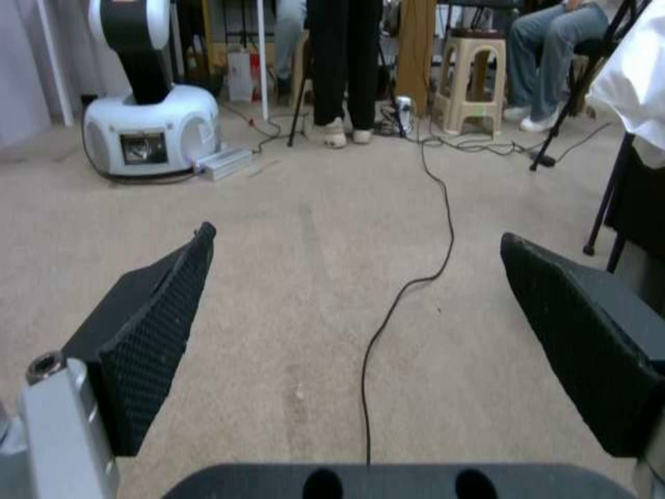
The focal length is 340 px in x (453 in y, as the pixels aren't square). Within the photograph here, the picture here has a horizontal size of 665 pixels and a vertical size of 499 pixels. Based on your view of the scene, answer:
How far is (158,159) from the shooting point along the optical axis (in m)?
1.430

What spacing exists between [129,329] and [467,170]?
69.96 inches

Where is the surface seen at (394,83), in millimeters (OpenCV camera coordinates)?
(464, -1003, 2682)

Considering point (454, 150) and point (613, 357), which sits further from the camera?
point (454, 150)

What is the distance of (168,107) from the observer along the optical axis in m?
1.409

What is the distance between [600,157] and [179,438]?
2.254 meters

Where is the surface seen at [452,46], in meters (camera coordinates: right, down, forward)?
(0.731, -0.968, 2.120)

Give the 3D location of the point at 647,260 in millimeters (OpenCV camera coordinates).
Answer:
(654, 11, 713)

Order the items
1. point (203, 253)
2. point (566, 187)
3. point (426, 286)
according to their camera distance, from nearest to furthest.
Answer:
point (203, 253) < point (426, 286) < point (566, 187)

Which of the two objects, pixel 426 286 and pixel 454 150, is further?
pixel 454 150

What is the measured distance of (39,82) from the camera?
2.026 meters

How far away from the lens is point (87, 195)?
52.97 inches

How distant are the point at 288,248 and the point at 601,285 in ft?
3.303

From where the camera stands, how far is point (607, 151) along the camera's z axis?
196.8cm

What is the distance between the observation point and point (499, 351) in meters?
0.753

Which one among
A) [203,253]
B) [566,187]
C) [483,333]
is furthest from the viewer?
[566,187]

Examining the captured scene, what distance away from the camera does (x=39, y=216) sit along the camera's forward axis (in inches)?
47.83

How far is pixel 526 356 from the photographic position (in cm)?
74.2

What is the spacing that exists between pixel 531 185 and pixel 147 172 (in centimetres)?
169.0

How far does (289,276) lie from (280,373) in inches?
11.58

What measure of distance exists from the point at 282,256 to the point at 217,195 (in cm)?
49.5

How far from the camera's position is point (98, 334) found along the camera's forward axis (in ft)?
0.249
